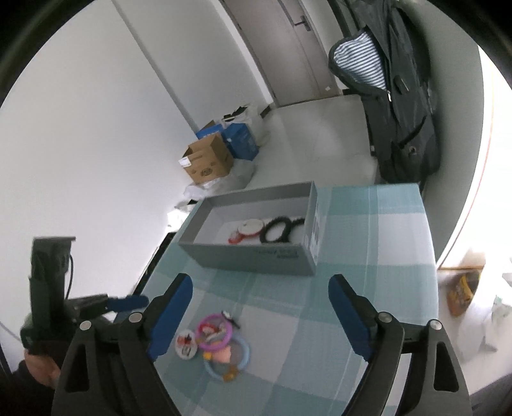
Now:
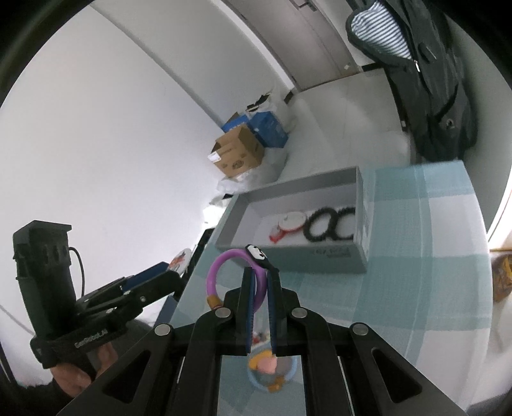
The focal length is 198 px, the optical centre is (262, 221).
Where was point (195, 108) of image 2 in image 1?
[174, 111]
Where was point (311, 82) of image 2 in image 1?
[290, 99]
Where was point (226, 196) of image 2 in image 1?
[191, 202]
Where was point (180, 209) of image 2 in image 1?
[145, 209]
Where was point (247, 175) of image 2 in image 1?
[214, 183]
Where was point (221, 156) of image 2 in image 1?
[191, 162]
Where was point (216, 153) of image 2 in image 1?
[187, 158]
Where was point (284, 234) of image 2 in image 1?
[242, 238]
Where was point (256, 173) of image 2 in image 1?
[223, 183]
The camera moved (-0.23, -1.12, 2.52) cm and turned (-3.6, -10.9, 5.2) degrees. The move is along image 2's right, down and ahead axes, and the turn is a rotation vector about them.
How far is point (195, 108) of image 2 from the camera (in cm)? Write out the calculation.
Match in image 1: (174, 111)
Lens distortion: too large to triangulate
Depth ~ 110.8 cm
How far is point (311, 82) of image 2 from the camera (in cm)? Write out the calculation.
Match in image 1: (290, 99)
Lens distortion: too large to triangulate
Depth ~ 190.0 cm
